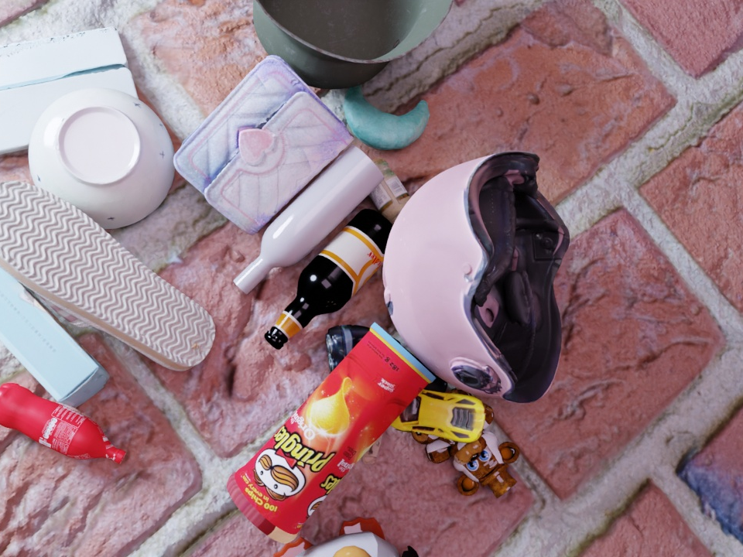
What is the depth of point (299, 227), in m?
0.747
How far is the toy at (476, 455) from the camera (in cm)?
74.6
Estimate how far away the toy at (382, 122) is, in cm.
84.4
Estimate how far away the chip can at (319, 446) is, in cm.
69.2
